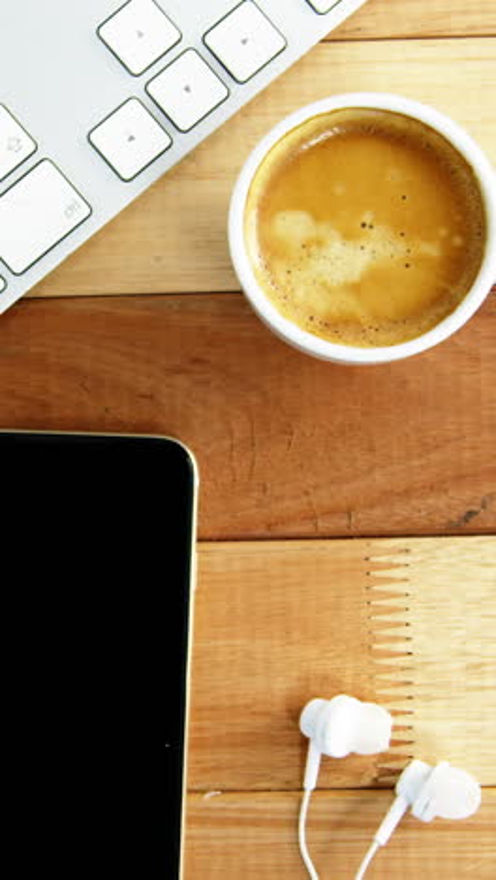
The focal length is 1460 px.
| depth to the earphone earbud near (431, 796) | 14.3 in |
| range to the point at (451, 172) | 13.8 in |
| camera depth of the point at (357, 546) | 14.8 in |
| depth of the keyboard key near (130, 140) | 14.0 in |
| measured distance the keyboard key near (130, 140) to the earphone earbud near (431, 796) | 7.0 in |
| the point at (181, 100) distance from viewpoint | 14.0 in |
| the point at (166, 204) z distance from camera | 14.8 in |
